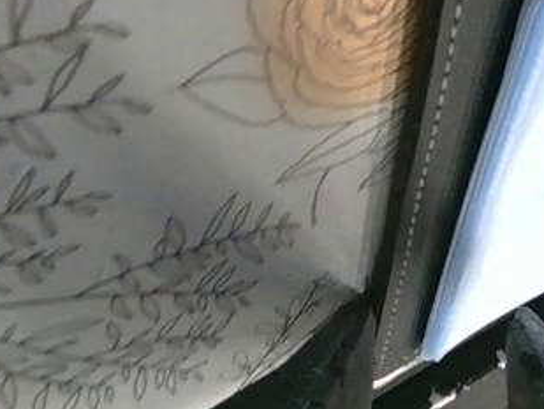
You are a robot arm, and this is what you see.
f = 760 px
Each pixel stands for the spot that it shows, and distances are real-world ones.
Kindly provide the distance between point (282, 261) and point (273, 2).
Estimated: 4.8 cm.
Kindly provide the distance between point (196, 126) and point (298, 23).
Estimated: 1.7 cm.
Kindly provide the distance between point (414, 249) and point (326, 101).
Estimated: 4.5 cm.
